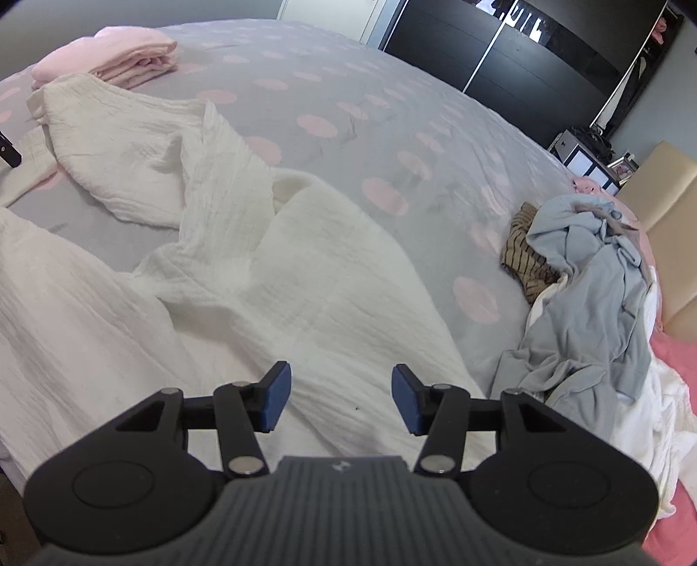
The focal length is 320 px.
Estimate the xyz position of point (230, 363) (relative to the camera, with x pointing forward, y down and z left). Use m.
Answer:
(0.225, 0.053, 0.087)

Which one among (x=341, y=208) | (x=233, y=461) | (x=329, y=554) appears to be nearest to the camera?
(x=329, y=554)

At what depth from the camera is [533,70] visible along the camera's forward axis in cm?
146.4

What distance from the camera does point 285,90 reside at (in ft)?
1.888

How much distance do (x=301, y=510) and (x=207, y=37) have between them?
3.866 ft

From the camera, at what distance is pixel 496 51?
1.517 metres

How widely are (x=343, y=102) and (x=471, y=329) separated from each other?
0.553 metres

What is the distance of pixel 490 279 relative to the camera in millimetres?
403

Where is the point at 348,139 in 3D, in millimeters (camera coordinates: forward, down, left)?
(514, -260, -1)

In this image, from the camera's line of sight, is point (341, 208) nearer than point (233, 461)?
No

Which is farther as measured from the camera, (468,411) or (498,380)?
(498,380)

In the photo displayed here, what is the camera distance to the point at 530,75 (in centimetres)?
149.2

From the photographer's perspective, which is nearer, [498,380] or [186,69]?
[498,380]

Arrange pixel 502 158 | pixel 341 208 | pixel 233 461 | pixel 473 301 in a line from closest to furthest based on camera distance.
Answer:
pixel 233 461 < pixel 341 208 < pixel 473 301 < pixel 502 158

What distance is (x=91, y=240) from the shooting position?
248 mm

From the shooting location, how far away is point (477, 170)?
63.8cm

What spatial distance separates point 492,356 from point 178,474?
1.085 ft

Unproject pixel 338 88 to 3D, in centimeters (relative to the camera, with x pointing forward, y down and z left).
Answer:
(67.4, -49.0, 2.3)

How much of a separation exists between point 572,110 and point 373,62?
1458 millimetres

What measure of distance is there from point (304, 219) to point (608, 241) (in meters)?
0.413

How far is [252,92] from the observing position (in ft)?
1.732

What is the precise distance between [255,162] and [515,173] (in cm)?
72.2

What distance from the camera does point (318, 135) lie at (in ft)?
1.606
